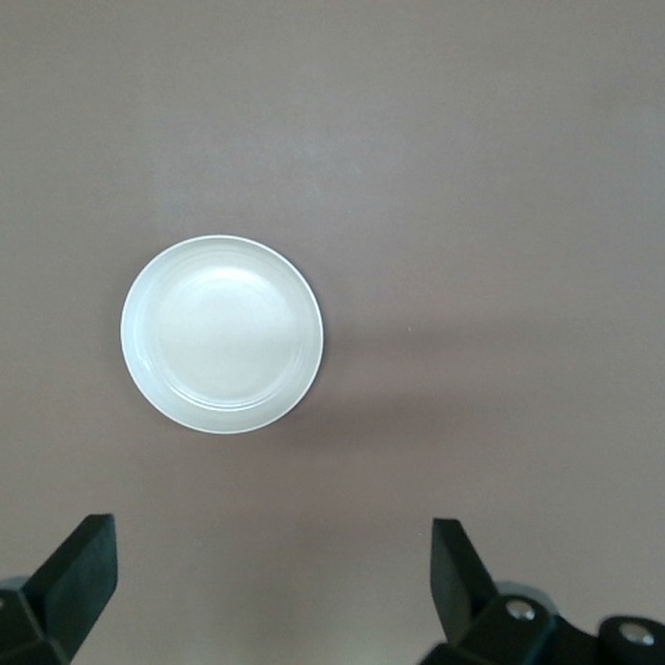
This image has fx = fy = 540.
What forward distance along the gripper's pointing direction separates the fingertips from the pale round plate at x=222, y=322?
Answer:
15.1 inches
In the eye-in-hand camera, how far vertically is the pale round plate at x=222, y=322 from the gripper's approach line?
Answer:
up by 1.1 inches
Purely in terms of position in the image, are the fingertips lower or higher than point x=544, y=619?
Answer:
higher
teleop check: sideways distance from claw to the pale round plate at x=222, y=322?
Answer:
left by 3.1 inches
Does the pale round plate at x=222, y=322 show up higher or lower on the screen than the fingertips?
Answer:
higher
